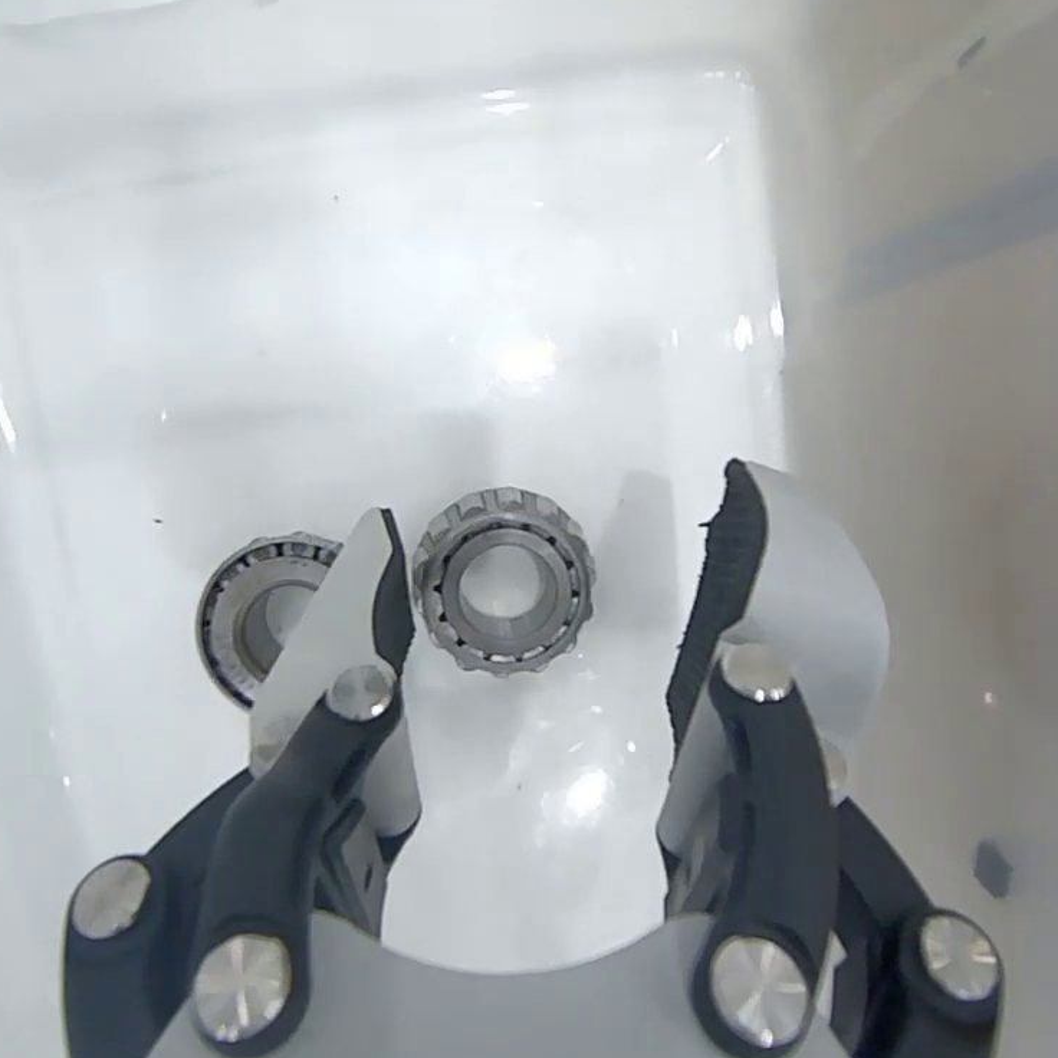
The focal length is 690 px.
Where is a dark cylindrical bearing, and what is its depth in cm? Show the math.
Pixel: (500, 568)
Edges: (503, 488), (503, 674)
Size in pixels = 674 - 488 = 186 px
Actual size ≈ 3.8 cm
Distance from the camera = focal length · actual size / size in pixels = 690 · 3.8 / 186 = 14.1 cm
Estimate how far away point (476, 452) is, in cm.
14.6
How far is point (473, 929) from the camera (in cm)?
16.1
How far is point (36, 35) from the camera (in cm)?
13.1
